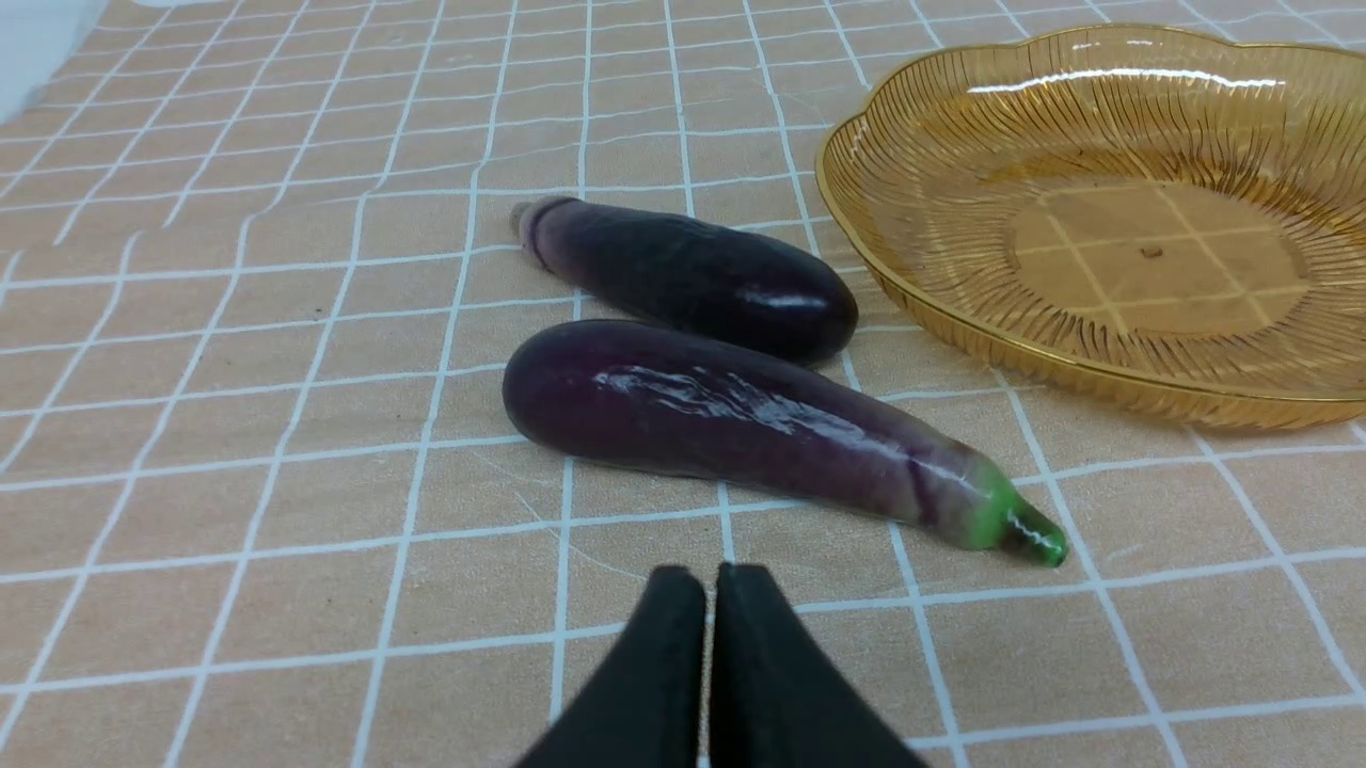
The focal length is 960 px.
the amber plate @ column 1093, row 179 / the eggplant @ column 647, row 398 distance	10 in
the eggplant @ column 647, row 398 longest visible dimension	6 in
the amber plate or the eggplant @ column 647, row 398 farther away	the amber plate
